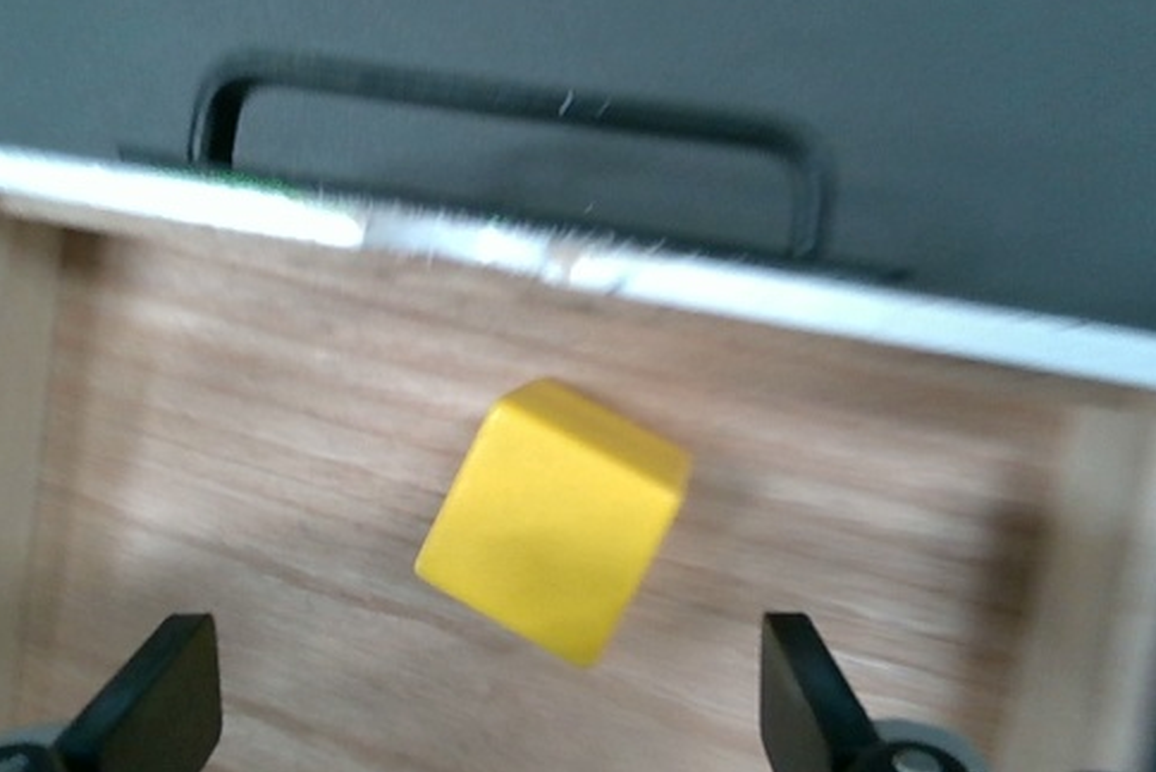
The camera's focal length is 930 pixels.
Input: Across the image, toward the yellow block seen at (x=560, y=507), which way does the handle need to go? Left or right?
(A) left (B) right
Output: (B) right
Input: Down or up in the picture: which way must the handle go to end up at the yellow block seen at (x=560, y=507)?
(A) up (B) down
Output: (B) down
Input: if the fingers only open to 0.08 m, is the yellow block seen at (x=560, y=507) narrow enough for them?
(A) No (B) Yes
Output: (B) Yes
